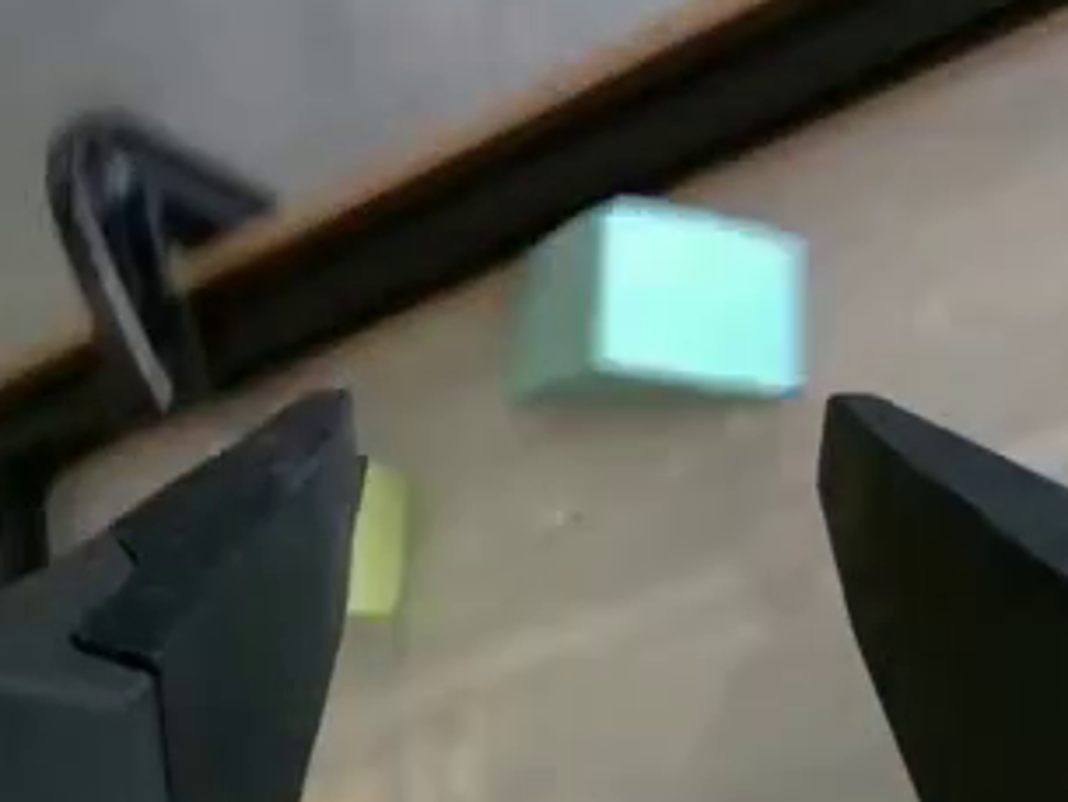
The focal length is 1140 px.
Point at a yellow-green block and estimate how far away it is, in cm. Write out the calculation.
Position in the image: (379, 593)
Opposite edges: (374, 619), (387, 469)
Apparent span = sqrt((387 - 374)**2 + (619 - 469)**2) = 151 px
Actual span ~ 3.0 cm
Depth = focal length * actual span / apparent span = 1140 * 3.0 / 151 = 22.6 cm
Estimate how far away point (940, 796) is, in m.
0.083
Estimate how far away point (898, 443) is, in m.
0.091
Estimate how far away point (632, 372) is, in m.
0.196
